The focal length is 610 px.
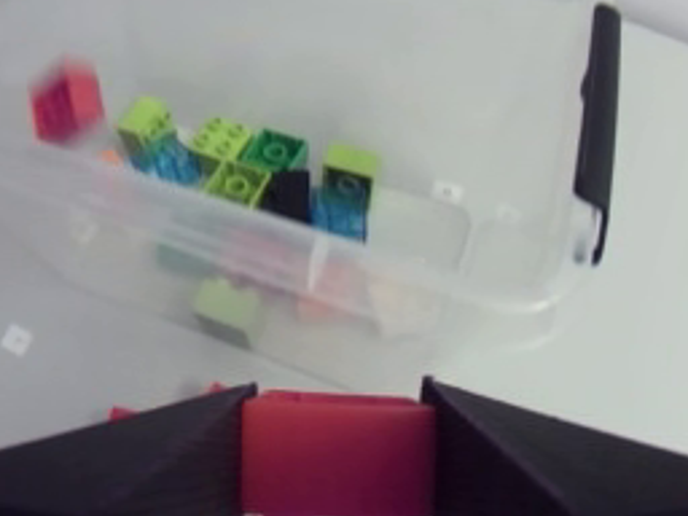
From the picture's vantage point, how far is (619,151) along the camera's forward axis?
1.351 ft

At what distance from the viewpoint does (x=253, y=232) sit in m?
0.16

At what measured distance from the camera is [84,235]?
24.6 cm

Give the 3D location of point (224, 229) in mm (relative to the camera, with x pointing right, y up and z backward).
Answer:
(-32, 8, -162)

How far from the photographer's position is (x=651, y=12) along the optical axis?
1.620 feet

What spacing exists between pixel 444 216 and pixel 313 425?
298 mm

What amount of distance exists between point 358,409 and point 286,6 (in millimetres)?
266

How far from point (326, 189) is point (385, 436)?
282mm

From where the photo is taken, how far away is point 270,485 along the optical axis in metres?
0.09

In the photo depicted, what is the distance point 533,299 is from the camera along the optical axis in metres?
0.15

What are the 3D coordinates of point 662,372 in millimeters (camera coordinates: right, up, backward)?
(189, -69, -325)

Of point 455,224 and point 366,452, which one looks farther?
point 455,224

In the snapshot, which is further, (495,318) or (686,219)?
(686,219)

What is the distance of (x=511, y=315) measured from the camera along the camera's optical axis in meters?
0.15

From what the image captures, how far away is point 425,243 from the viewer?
1.204 feet

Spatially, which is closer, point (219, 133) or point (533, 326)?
point (533, 326)

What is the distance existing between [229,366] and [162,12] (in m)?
0.21

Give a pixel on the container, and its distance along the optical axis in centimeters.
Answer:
(546, 283), 15.2 centimeters
